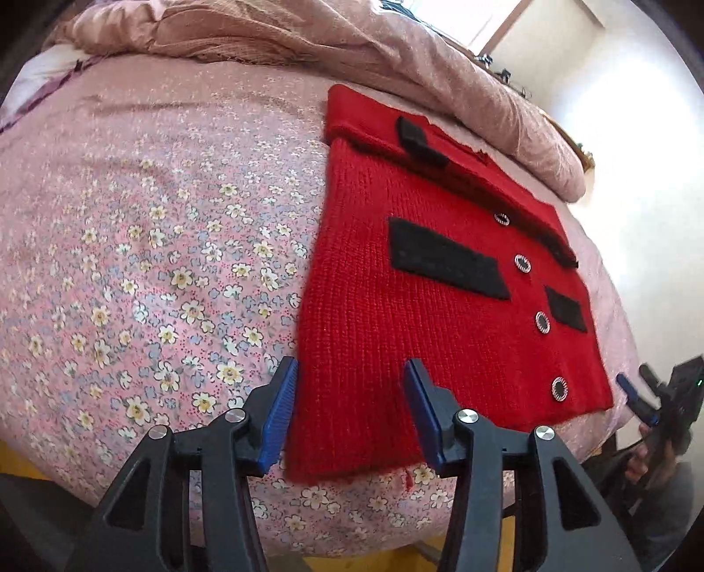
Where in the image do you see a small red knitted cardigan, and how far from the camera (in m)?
(396,317), 0.146 m

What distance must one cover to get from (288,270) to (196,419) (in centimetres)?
8.8

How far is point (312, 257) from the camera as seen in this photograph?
0.495 feet

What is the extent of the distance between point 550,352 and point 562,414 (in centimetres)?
5.9

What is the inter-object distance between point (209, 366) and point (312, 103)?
1.101ft

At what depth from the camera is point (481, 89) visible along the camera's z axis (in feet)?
1.323

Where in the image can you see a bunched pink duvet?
(352,48)

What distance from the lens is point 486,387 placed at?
0.482 feet

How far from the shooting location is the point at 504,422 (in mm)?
139

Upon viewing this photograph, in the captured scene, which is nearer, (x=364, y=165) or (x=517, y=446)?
(x=517, y=446)

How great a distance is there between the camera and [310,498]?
92mm

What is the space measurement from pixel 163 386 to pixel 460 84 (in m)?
0.635

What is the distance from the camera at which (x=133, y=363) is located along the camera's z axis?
0.084 meters

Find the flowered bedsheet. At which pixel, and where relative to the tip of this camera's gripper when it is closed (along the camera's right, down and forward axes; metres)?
(154, 246), offset (-0.103, -0.061, -0.019)

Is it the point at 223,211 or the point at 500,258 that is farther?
the point at 500,258

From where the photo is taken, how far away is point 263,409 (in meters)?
0.079

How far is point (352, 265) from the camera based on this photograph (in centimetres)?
15.1

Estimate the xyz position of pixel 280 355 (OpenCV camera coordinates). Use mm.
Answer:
(-33, 27, 118)

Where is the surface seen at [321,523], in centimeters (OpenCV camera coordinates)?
(-1.4, 10.1, 8.8)

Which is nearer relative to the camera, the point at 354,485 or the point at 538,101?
the point at 354,485
